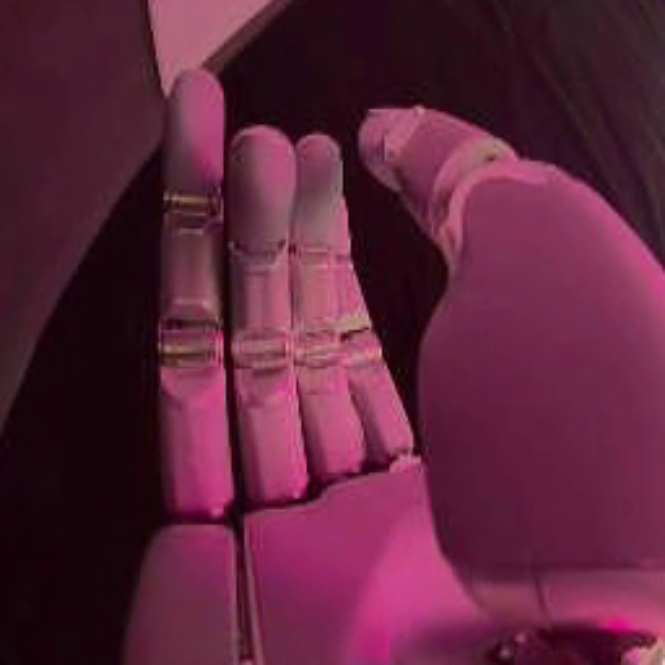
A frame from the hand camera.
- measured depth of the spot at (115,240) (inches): 10.3
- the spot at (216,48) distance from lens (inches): 8.7
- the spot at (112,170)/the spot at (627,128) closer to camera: spot at (112,170)
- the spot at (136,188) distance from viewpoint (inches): 10.1
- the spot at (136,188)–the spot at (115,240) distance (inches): 1.5
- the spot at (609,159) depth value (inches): 34.7
